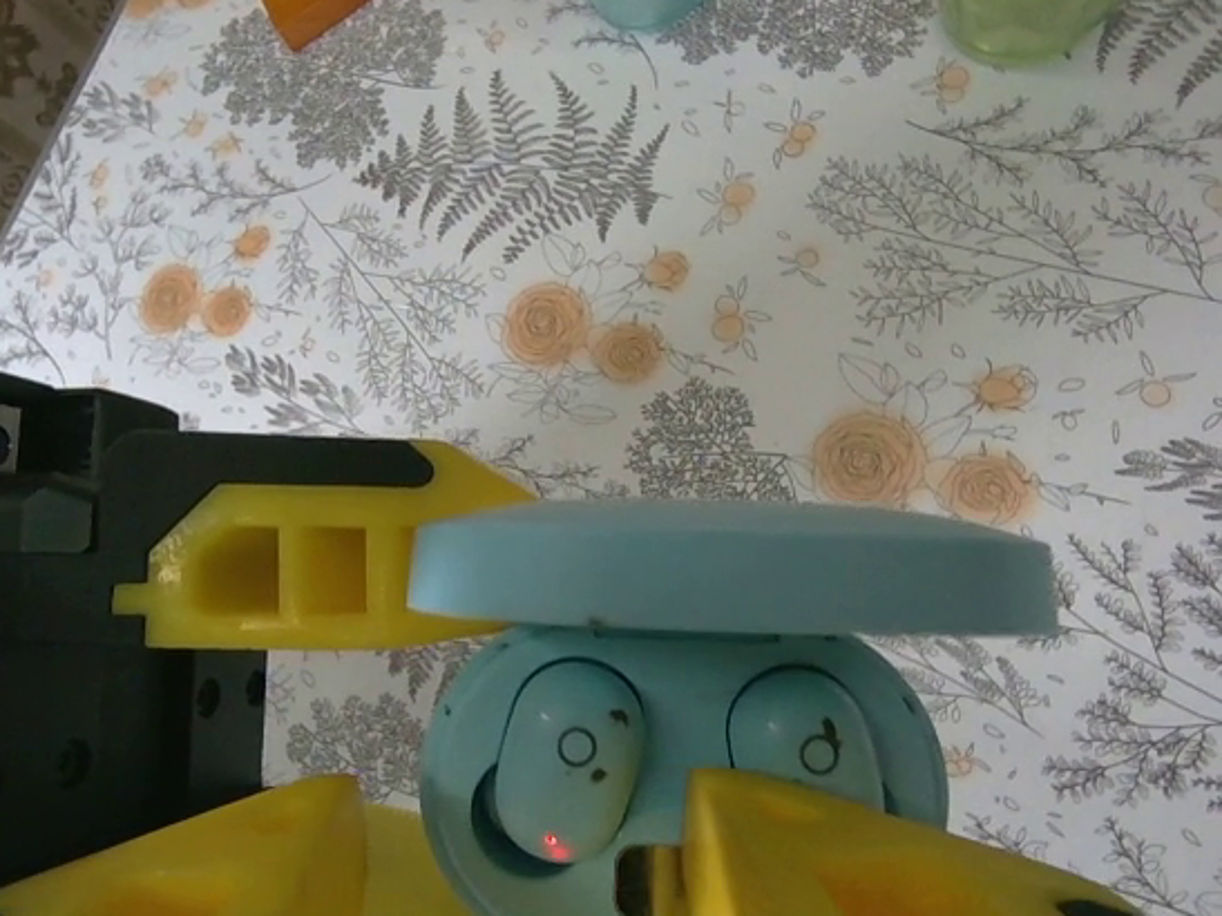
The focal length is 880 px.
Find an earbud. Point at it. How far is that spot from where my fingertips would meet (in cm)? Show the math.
Where the fingertips would meet: pixel (524, 814), depth: about 9.3 cm
Earbud: pixel (568, 762), depth: about 8.9 cm
Ahead = object depth - fingertip depth = 8.9 - 9.3 = -0.4 cm
Right of the fingertips: about 0.4 cm
Down from the fingertips: about -0.7 cm
Distance = sqrt(ahead^2 + right^2 + down^2) = sqrt((-0.4)^2 + 0.4^2 + (-0.7)^2) = 0.9 cm
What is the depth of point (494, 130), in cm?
42.4
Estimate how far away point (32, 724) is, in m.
0.11
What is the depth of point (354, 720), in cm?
37.9
